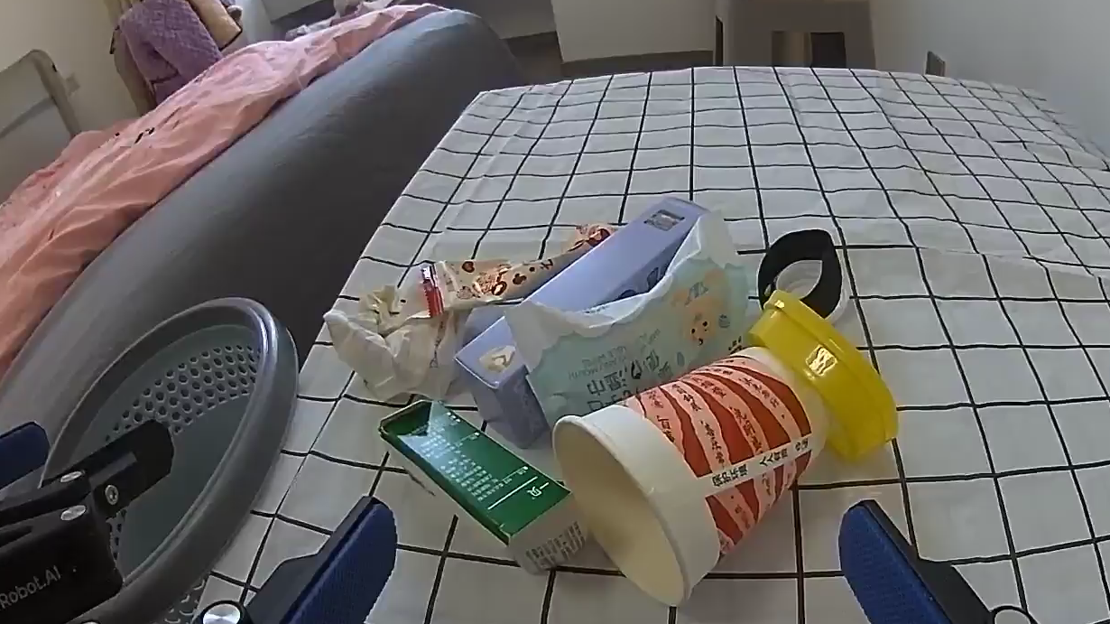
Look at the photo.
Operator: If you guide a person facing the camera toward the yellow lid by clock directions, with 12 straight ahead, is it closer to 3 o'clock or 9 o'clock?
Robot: 9 o'clock
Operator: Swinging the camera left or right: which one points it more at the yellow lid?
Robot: right
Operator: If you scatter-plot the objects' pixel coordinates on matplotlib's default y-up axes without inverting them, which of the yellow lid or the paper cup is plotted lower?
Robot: the yellow lid
